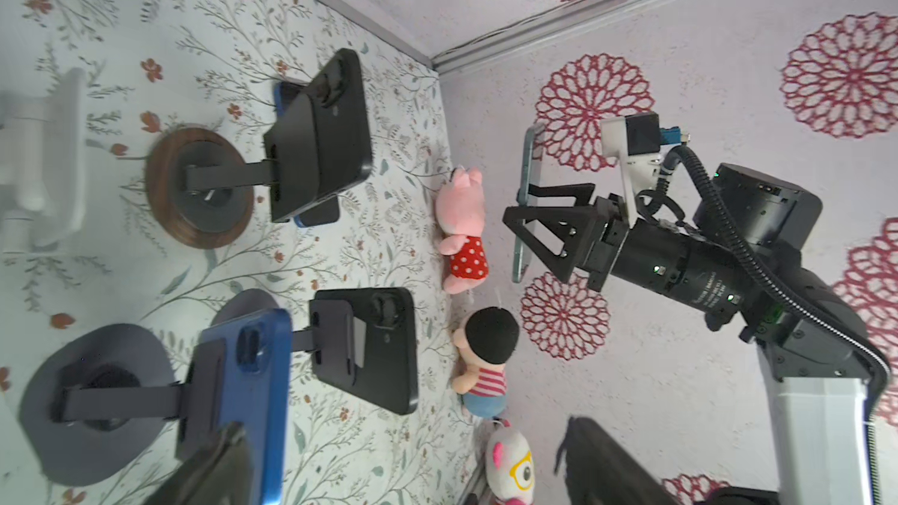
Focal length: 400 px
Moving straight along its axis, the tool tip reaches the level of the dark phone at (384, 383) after 0.123 meters.
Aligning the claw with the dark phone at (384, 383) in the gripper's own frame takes 0.016 meters to the left and 0.120 meters down.
